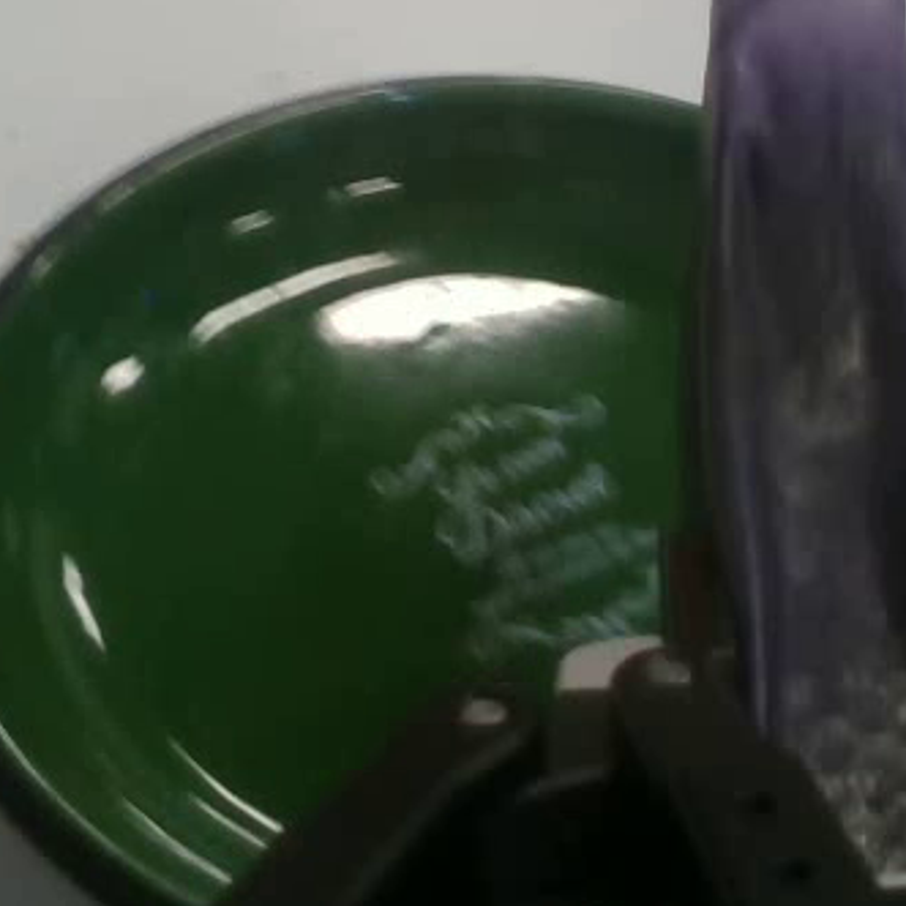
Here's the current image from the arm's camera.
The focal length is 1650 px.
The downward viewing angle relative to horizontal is 51°.
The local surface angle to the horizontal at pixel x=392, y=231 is 27°.
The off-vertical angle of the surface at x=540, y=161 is 41°.
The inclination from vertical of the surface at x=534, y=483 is 88°.
